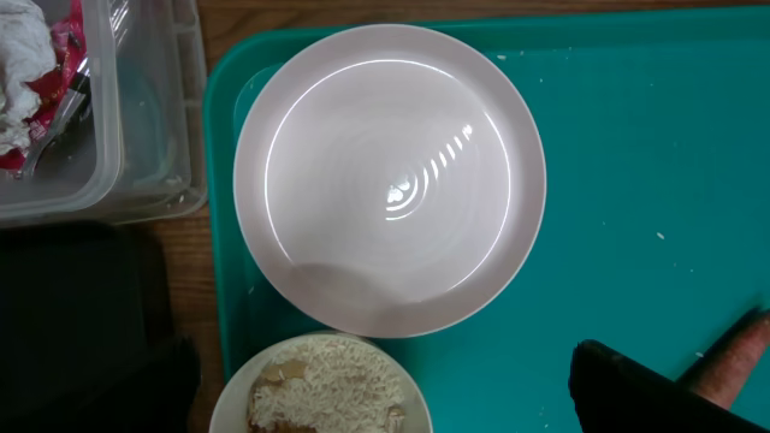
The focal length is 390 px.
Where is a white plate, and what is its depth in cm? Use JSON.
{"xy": [391, 161], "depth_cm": 25.0}
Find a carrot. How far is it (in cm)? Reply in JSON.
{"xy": [728, 366], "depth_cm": 24.9}
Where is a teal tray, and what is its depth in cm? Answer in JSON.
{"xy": [643, 83], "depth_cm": 26.1}
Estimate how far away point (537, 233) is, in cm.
23.6
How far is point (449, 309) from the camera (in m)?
0.241
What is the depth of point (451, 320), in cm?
23.6
